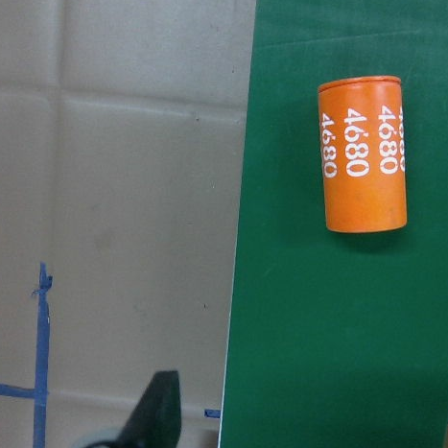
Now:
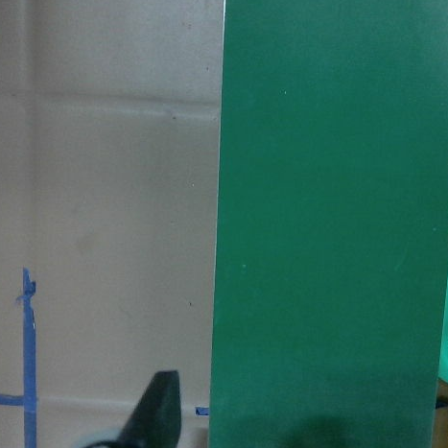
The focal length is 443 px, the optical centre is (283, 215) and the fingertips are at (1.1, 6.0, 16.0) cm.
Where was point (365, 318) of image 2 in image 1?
[381, 324]
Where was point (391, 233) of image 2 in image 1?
[413, 241]
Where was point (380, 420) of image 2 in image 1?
[390, 425]
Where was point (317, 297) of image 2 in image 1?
[334, 304]
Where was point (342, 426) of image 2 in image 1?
[350, 428]
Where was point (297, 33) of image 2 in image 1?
[327, 37]
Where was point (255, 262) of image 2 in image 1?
[275, 266]
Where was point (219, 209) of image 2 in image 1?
[241, 214]
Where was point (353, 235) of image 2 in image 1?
[374, 242]
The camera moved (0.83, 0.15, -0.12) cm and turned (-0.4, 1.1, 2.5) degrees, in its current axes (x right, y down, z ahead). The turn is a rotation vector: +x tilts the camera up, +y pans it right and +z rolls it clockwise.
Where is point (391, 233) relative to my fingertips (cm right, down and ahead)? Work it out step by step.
In image 1: (413, 241)
Lens distortion: small
With the camera's turn undone = (413, 241) rotated by (0.4, -1.1, -2.5) degrees = (405, 232)
Disparity in x = 405 − 391 = 14 px
Pixels from centre = 405 − 283 = 122 px
Depth = (focal length × move right − pixels from centre × move ahead) ÷ disparity = (443 × 0.83 − 122 × (-0.12)) ÷ 14 = (367.69 − (-14.64)) ÷ 14 = 382.33 ÷ 14 = 27.3 cm
Right of the camera = (x − centre x) × depth ÷ focal length = (391 − 283) × 27.3 ÷ 443 = 6.7 cm
Down from the camera = (y − centre y) × depth ÷ focal length = (233 − 215) × 27.3 ÷ 443 = 1.1 cm
Offset = (right, down, depth) − fingertips = (6.7, 1.1, 27.3) − (1.1, 6.0, 16.0) = (5.6, -4.9, 11.3) cm
Would the fingertips close on that exact spot? no
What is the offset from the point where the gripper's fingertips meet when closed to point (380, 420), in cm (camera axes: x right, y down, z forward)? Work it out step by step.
In image 1: (390, 425)
Lens distortion: small, but there's too little parallax to triangulate reliably
Depth ≈ 29.2 cm
Right of the camera = (x − centre x) × depth ÷ focal length = (380 − 283) × 29.2 ÷ 443 = 6.4 cm
Down from the camera = (y − centre y) × depth ÷ focal length = (420 − 215) × 29.2 ÷ 443 = 13.5 cm
Offset = (right, down, depth) − fingertips = (6.4, 13.5, 29.2) − (1.1, 6.0, 16.0) = (5.3, 7.5, 13.2) cm
Would the fingertips close on that exact spot? no
